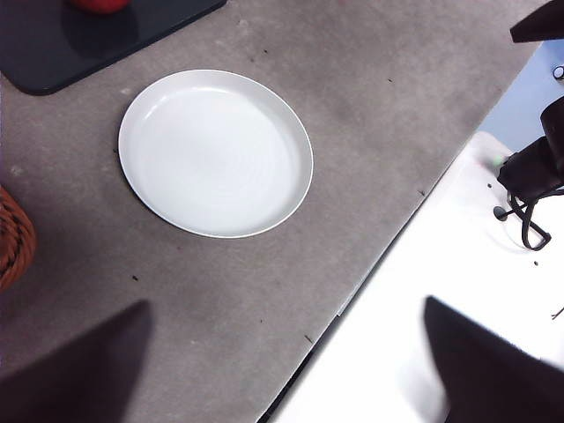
the plate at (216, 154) depth along approach from the fingertips (millimeters): 292
the wicker basket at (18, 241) lateral offset from jaws (millimeters): 178 to the left
the plate offset left or right of the fingertips (millimeters): 74 to the left
the wicker basket depth along approach from the fingertips (millimeters): 136
